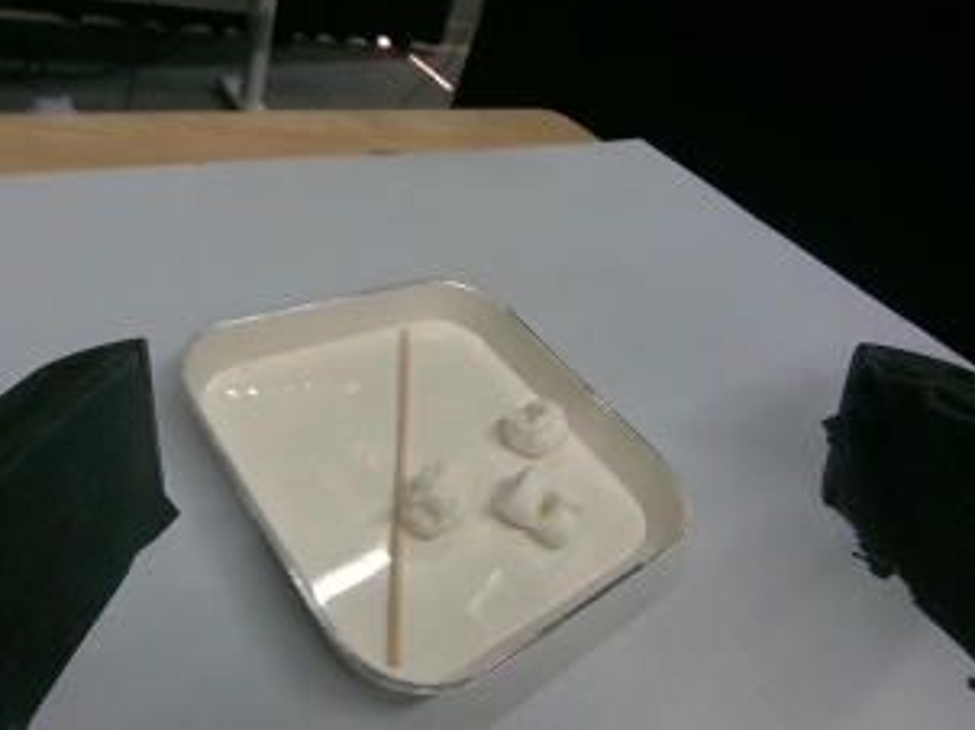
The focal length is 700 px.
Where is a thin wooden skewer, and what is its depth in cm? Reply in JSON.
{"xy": [405, 347], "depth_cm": 30.4}
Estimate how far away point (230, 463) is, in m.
0.214
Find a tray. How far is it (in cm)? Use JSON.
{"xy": [292, 373], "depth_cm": 27.3}
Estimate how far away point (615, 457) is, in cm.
28.1
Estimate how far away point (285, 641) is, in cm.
19.6
